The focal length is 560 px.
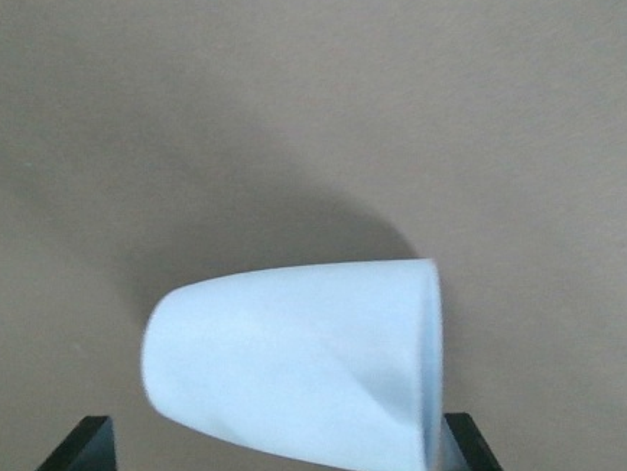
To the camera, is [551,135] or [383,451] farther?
[551,135]

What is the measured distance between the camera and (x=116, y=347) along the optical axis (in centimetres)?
27.1

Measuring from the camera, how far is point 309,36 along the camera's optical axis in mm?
222

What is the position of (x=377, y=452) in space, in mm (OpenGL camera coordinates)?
(20, -69, -176)

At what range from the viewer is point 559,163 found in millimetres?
215

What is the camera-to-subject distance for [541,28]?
206mm

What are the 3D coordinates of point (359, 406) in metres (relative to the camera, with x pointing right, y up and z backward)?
(0.014, -0.053, -0.172)

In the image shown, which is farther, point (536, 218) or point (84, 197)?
point (84, 197)

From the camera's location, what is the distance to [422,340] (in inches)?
6.79

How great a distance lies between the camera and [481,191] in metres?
0.223

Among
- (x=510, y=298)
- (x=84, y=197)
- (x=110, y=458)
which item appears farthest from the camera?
(x=84, y=197)

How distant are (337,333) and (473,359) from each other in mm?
89

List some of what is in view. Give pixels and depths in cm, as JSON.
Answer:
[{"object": "cup", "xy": [295, 370], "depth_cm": 17.8}]

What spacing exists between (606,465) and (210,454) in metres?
0.181

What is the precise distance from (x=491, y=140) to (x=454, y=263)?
5.2cm

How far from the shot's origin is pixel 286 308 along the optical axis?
188 mm

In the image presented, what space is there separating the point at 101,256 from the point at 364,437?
0.505 ft

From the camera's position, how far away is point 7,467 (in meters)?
0.301
